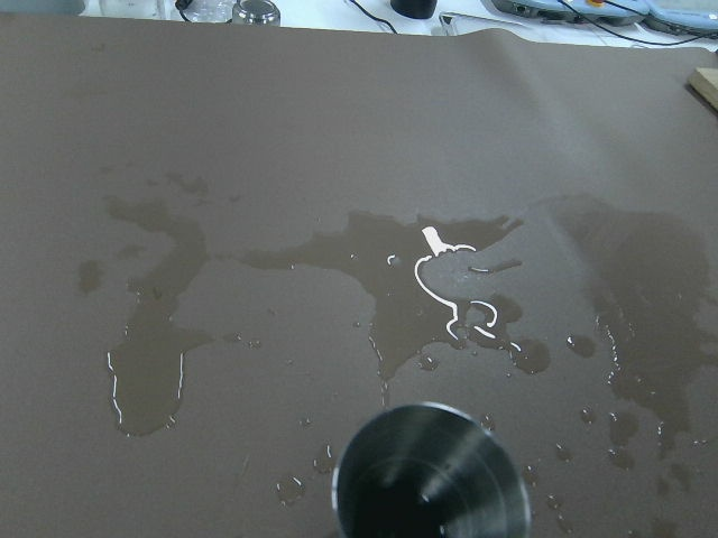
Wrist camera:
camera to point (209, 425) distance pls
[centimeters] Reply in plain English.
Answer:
About 24.1 centimetres.
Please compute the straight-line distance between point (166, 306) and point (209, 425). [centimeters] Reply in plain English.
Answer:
Just about 7.2 centimetres.
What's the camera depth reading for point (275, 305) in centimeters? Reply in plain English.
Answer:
It's 29.0 centimetres away.
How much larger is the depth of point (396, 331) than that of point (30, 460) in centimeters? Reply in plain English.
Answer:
I'd say 7.5 centimetres.
